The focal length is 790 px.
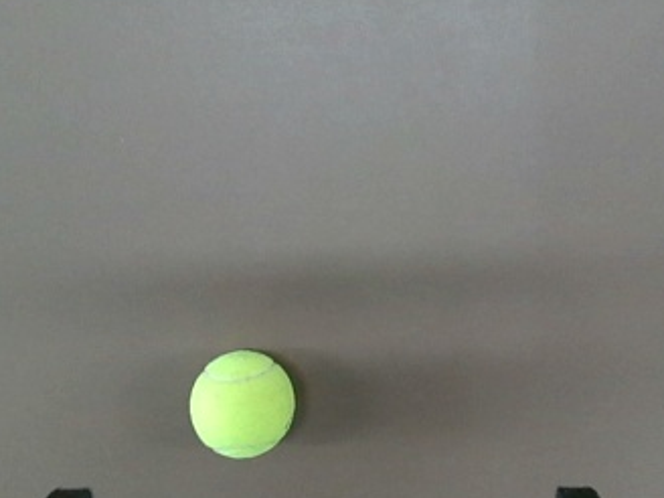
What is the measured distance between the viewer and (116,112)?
52.0 centimetres

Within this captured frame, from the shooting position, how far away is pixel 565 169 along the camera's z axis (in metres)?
0.516

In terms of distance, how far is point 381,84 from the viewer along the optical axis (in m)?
0.512

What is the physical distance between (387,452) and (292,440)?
0.068 metres

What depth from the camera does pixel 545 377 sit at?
548mm

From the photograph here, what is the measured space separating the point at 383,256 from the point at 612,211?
158mm

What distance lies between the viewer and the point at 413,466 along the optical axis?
56.5 cm

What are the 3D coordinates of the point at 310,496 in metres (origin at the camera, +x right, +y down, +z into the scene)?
(-0.015, 0.178, 0.574)

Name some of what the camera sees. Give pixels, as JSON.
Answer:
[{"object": "ball", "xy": [243, 405]}]

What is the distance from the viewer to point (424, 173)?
0.523 m

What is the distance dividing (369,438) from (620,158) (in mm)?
260

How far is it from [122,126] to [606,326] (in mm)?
355

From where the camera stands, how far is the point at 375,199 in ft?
1.732

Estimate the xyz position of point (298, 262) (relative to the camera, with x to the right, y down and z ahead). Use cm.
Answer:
(-2.2, 0.8, 53.7)

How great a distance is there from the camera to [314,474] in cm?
57.1
